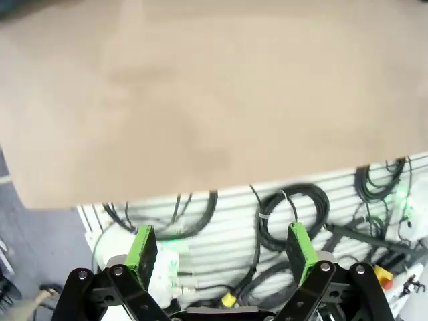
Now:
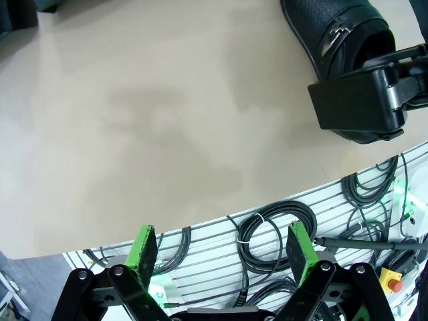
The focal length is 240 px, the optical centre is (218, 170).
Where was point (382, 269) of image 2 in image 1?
[376, 266]
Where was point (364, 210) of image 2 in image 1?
[369, 205]
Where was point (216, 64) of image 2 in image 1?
[287, 47]
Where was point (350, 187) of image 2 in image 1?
[361, 181]
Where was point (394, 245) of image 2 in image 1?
[389, 245]
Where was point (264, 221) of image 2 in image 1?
[286, 198]
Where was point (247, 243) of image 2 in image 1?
[267, 219]
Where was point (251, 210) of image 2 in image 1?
[275, 187]
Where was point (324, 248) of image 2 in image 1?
[331, 235]
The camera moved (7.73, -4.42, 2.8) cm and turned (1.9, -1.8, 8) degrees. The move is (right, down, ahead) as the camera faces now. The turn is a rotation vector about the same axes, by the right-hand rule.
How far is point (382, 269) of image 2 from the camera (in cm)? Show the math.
Match in image 1: (376, 266)
Lens distortion: too large to triangulate
Estimated depth ≈ 58.8 cm
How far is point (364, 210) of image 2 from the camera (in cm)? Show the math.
Match in image 1: (369, 205)
Lens distortion: too large to triangulate
Estimated depth ≈ 51.4 cm
